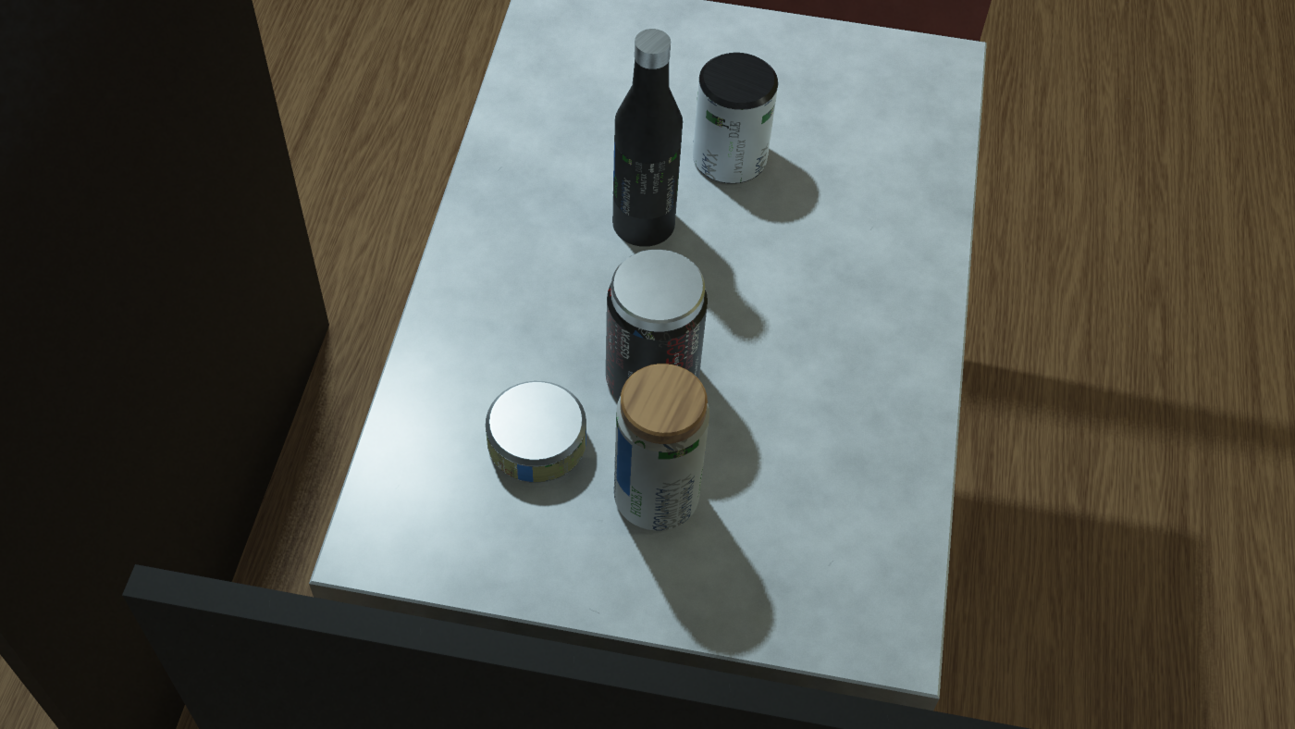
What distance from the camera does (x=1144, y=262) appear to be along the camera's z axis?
2.392 meters

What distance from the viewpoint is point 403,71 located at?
2.580 metres

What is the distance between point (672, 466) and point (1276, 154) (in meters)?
1.801

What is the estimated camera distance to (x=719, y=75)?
1.384 meters

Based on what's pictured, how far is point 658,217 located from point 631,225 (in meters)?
0.027

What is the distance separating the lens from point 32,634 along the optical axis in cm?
145.4

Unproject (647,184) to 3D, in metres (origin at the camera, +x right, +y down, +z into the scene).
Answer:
(0.000, -0.161, 1.333)

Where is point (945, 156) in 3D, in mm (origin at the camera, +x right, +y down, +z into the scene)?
(297, -207, 1485)

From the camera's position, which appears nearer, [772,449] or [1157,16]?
[772,449]

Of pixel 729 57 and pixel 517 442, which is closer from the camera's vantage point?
pixel 517 442

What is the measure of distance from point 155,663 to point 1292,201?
6.262 feet

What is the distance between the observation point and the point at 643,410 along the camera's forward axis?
1122 millimetres

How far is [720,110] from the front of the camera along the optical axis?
4.505 feet

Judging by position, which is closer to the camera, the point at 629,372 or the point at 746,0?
the point at 629,372

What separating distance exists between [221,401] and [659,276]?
2.799ft

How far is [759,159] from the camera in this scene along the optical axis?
1437mm

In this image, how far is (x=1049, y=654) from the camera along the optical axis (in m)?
1.996
